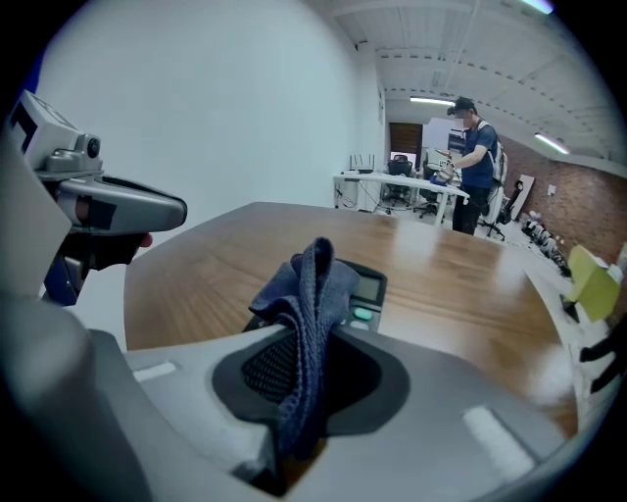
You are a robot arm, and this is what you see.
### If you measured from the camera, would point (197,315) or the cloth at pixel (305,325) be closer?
cloth at pixel (305,325)

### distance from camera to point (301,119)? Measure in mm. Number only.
899

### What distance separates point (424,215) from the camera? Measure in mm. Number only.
2690

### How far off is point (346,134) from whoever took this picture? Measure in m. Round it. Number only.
1.51

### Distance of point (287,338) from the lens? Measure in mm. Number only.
81

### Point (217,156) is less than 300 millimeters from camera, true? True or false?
false

